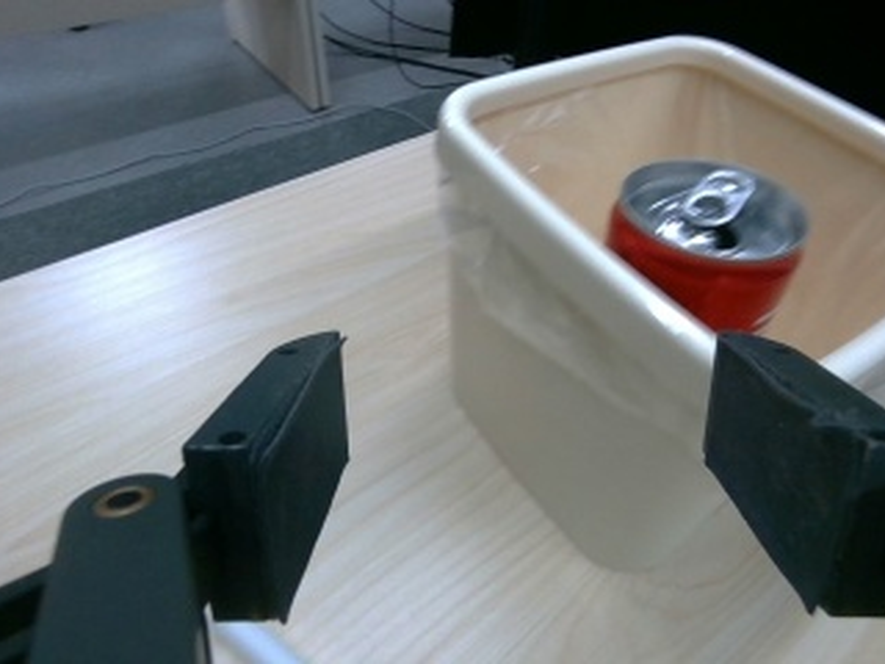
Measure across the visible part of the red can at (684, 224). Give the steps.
Physical span ≈ 5.2 cm
Opposite edges: (623, 192), (787, 278)
Span in pixels = √((787 - 623)² + (278 - 192)²) = 185 px
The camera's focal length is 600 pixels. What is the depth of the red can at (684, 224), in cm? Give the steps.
Distance from the camera = focal length · physical span / span in pixels = 600 · 5.2 / 185 = 16.9 cm
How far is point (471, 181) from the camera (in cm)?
19.5
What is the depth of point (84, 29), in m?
1.876
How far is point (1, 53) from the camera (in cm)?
174.2
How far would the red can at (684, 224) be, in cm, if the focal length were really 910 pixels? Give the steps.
Distance from the camera = focal length · physical span / span in pixels = 910 · 5.2 / 185 = 25.6 cm
